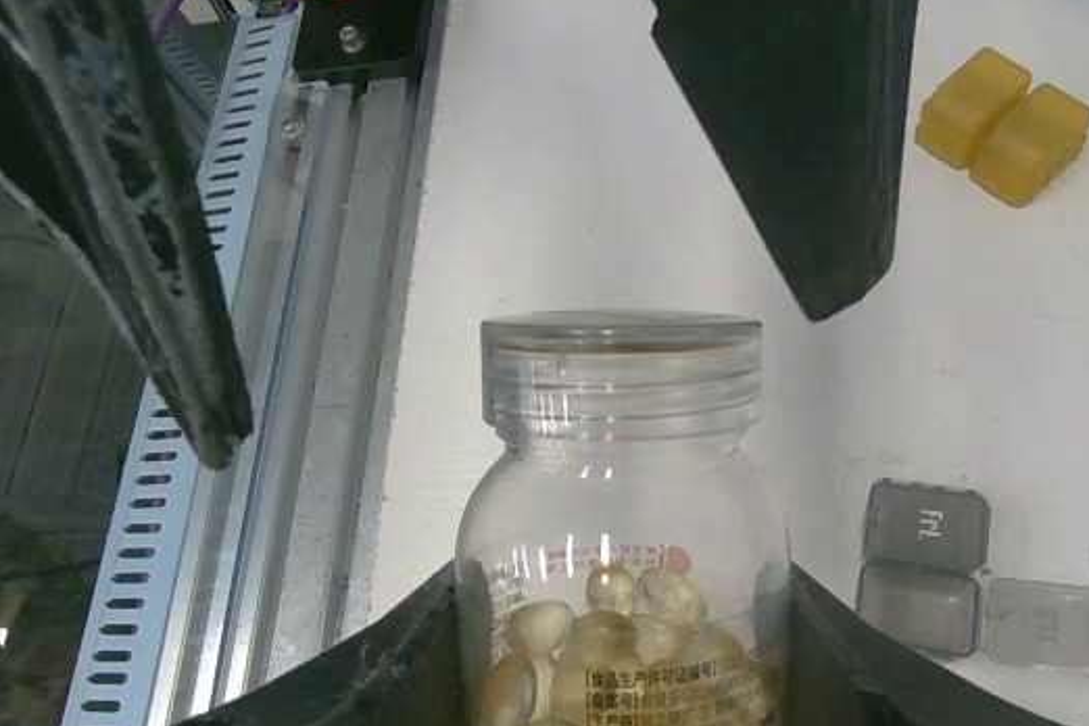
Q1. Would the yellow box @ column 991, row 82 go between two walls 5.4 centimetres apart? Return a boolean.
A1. true

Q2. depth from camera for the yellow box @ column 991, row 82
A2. 0.323 metres

